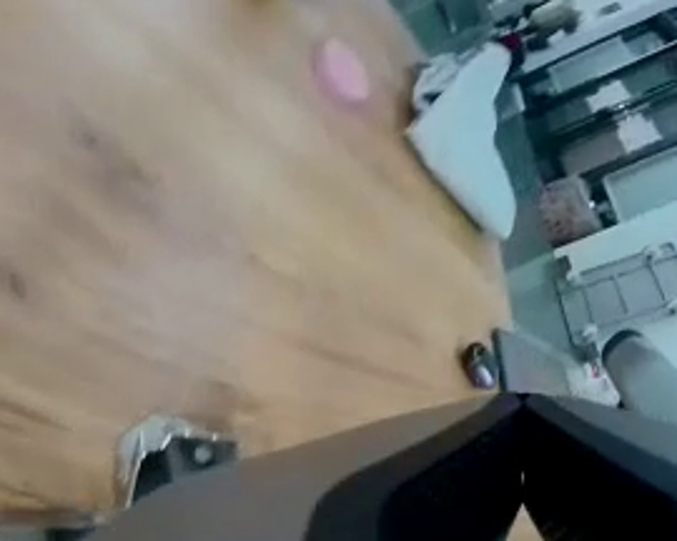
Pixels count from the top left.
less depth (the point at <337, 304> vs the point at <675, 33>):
point at <337, 304>
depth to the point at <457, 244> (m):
0.57
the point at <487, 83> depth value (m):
0.62
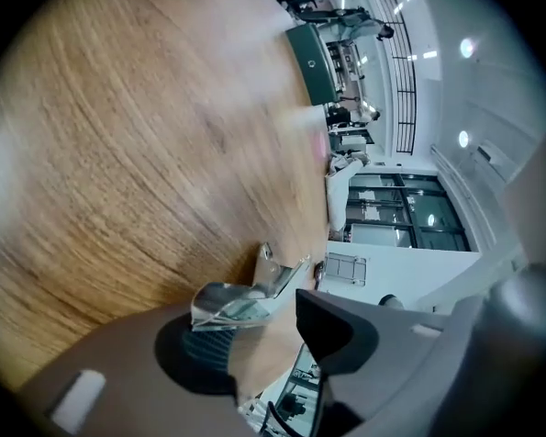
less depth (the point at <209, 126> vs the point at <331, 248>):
point at <209, 126>
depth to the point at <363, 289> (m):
2.29
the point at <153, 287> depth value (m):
0.05
